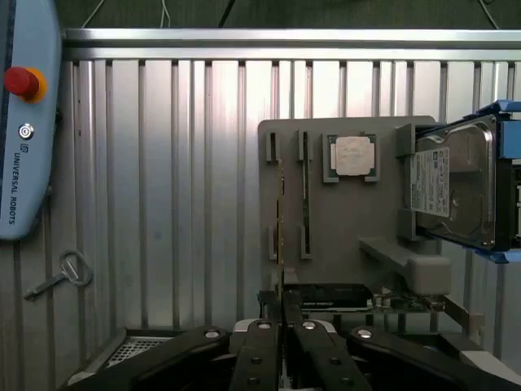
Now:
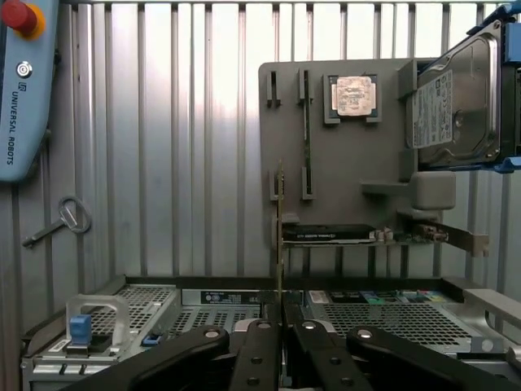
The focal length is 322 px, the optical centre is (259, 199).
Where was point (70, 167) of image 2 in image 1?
[71, 221]
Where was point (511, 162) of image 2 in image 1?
[505, 257]
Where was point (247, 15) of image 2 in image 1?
[246, 71]
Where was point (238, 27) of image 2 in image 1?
[238, 83]
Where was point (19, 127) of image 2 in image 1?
[21, 187]
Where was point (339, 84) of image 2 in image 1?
[337, 144]
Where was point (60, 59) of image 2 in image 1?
[61, 117]
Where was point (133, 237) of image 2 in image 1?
[134, 290]
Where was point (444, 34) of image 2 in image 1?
[442, 90]
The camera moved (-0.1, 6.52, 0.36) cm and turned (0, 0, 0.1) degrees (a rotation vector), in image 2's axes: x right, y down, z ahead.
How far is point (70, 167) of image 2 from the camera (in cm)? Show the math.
Same point in image 1: (71, 221)
Lens distortion: small
Without the rotation = (71, 221) rotated by (0, 0, -0.1) degrees = (71, 221)
Shift in y = 221 - 167 = 54 px
Pixels from centre = 221 - 199 = 22 px
Depth = (focal length * move down - pixels from centre * move ahead) / shift = (322 * 6.52 - 22 * 0.36) / 54 = (2099.44 - 7.92) / 54 = 2091.52 / 54 = 38.7 cm
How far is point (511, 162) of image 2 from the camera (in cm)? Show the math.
Same point in image 1: (505, 257)
Lens distortion: small
Without the rotation = (505, 257) rotated by (0, 0, -0.1) degrees = (505, 257)
Shift in y = 257 - 162 = 95 px
Pixels from centre = 257 - 199 = 58 px
Depth = (focal length * move down - pixels from centre * move ahead) / shift = (322 * 6.52 - 58 * 0.36) / 95 = (2099.44 - 20.88) / 95 = 2078.56 / 95 = 21.9 cm
